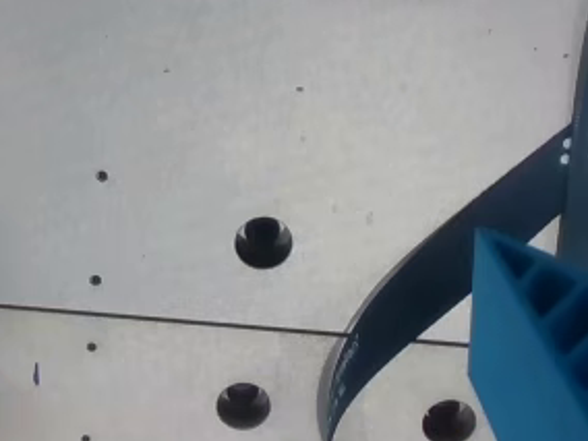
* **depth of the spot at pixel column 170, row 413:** 16 inches
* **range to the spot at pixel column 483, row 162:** 15 inches
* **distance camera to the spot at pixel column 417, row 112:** 15 inches
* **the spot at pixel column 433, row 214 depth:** 15 inches
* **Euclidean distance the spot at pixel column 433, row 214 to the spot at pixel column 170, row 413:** 4 inches
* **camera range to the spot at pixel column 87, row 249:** 15 inches
